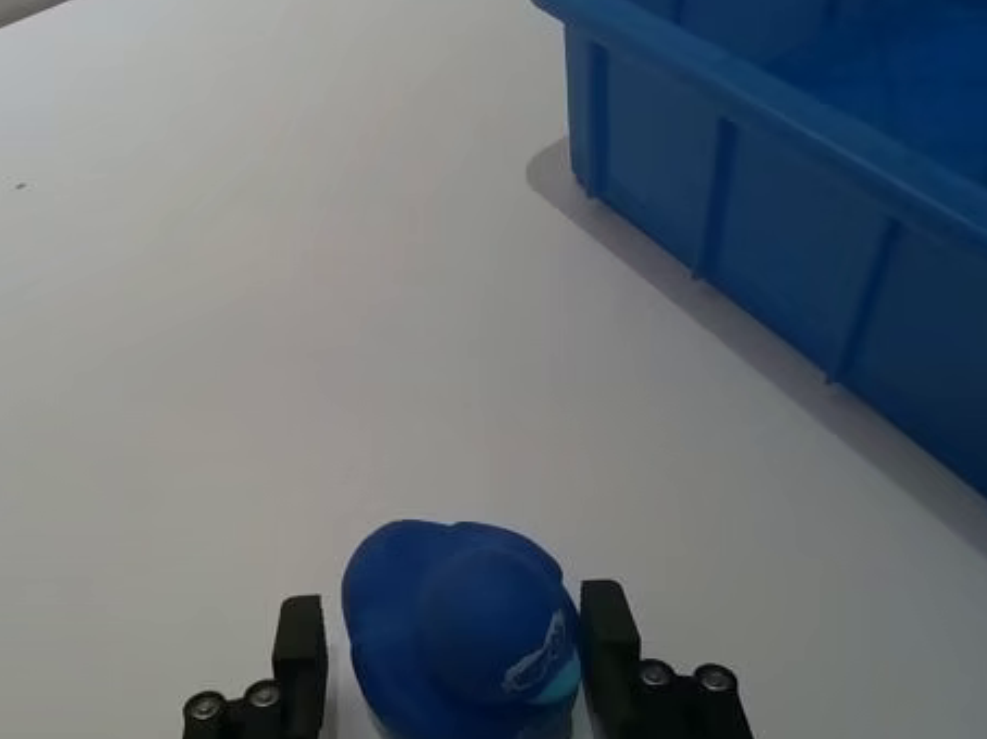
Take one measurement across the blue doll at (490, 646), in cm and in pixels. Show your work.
Physical span ≈ 4.4 cm
Endpoints: (351, 646), (577, 646)
Apparent span = 577 - 351 = 226 px
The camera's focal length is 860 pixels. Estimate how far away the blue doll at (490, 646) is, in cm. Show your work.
Depth = focal length · physical span / apparent span = 860 · 4.4 / 226 = 16.7 cm
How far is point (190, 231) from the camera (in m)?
0.29
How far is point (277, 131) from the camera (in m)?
0.32
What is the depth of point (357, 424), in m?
0.23
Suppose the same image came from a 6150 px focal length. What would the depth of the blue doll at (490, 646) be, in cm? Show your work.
Depth = focal length · physical span / apparent span = 6150 · 4.4 / 226 = 119.7 cm
